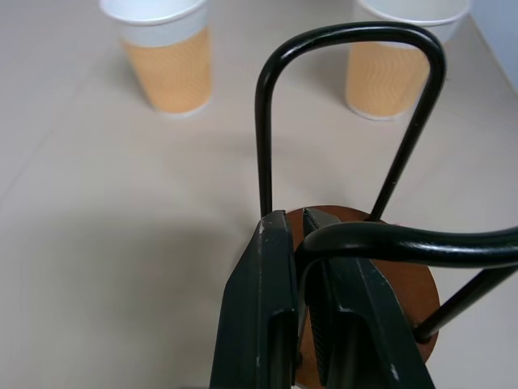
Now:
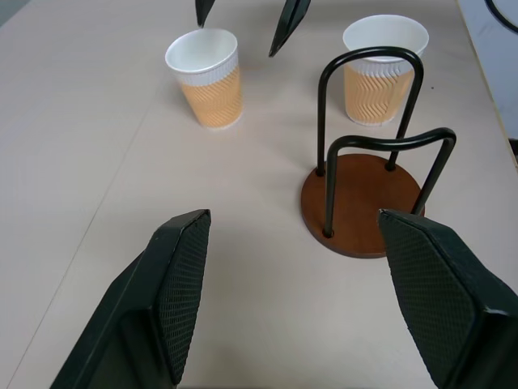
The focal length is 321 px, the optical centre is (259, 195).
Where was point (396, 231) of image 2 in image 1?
on the gripper
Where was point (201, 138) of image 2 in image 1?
[152, 125]
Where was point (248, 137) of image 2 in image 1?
[216, 127]
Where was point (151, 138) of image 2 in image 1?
[80, 123]
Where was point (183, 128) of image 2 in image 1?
[126, 111]
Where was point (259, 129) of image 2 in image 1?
[231, 117]
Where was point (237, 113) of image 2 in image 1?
[202, 94]
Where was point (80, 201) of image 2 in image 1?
out of view
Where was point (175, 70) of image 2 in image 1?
[113, 18]
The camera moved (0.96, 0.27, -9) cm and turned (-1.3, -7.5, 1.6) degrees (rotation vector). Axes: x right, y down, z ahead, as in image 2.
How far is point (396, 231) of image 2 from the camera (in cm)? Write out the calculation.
Match in image 1: it moves with the camera, so can't triangulate
Depth ≈ 9.2 cm
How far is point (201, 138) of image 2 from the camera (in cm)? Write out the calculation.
Match in image 1: (152, 125)
Lens distortion: small
Without the rotation = (152, 125) rotated by (1.3, 7.5, -1.6) degrees = (195, 122)
Disparity in y = 122 - 138 = -16 px
Pixels from centre = 122 - 195 = -73 px
Depth = (focal length * move down - pixels from centre * move ahead) / disparity = (321 * 0.27 - (-73) * (-9)) / (-16) = (86.67 - 657) / (-16) = -570.33 / (-16) = 35.6 cm
